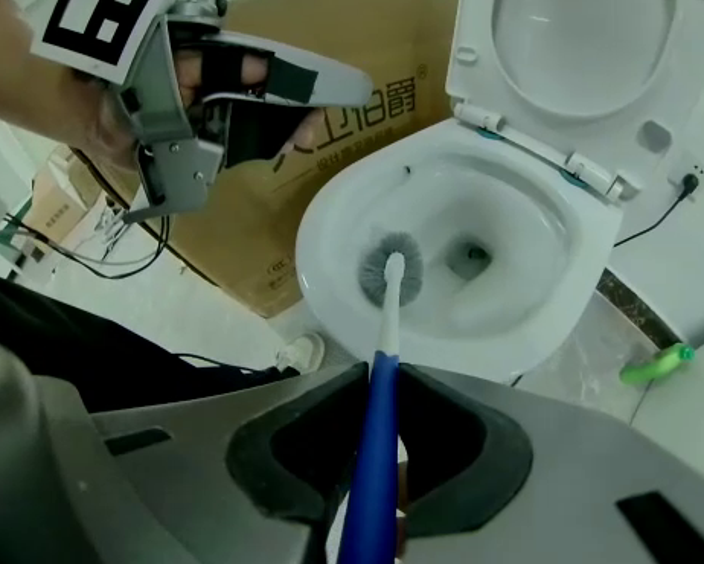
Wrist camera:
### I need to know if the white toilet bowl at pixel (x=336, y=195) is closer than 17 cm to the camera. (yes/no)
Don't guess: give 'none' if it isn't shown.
no

